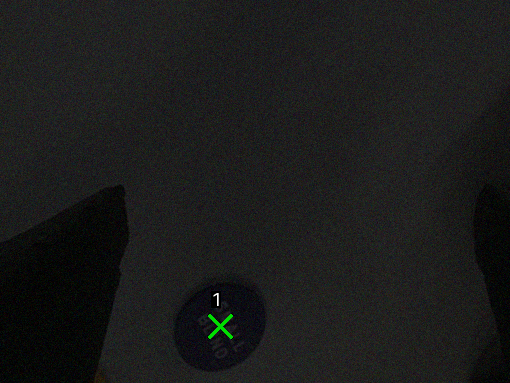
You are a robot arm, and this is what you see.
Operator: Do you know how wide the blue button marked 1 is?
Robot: 4.8 cm
